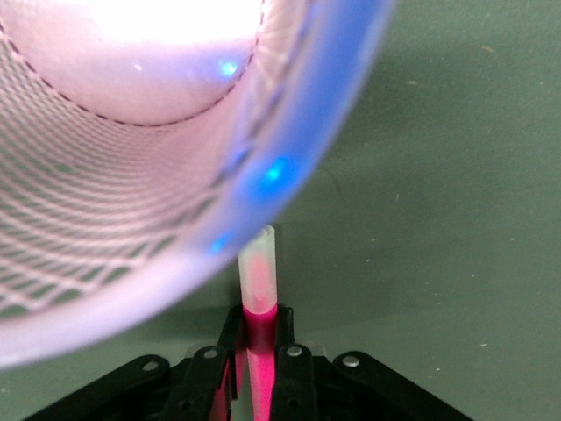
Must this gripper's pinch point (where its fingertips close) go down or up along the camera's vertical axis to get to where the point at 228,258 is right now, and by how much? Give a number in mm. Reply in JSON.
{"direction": "up", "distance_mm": 45}

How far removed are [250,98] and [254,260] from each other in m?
0.062

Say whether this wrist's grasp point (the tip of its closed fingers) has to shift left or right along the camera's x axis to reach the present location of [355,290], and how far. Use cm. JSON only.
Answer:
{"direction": "right", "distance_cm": 4.4}

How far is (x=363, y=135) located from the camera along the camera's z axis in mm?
127

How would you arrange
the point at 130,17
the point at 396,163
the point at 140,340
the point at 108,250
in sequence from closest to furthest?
the point at 108,250 → the point at 130,17 → the point at 396,163 → the point at 140,340

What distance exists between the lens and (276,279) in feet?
0.498

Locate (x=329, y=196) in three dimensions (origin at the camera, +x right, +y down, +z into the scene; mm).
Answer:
(18, -7, 137)

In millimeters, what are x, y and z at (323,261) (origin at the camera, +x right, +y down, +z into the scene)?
(18, 21, 150)

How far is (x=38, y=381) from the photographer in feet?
0.536

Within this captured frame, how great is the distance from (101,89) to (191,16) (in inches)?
1.47

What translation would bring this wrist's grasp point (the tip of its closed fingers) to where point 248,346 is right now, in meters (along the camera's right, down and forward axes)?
(-0.005, -0.002, -0.010)

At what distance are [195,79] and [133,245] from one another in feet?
0.191

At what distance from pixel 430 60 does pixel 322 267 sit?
9.1cm

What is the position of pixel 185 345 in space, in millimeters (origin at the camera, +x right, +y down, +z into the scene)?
(-47, 63, 163)

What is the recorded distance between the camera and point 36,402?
16.9 cm

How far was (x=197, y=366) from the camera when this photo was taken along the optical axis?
0.111 meters

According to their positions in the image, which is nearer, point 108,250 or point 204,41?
point 108,250

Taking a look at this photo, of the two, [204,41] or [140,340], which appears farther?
[140,340]

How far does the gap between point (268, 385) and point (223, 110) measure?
0.403 ft

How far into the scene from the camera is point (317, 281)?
15.5 cm

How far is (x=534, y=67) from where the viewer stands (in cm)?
12.3

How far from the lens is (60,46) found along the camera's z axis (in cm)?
10.2

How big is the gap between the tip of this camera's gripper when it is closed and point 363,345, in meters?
0.053

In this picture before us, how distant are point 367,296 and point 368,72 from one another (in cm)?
10.0

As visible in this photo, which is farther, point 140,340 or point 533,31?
point 140,340

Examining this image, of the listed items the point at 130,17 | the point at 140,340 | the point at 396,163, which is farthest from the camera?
the point at 140,340

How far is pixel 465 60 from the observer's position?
119 mm
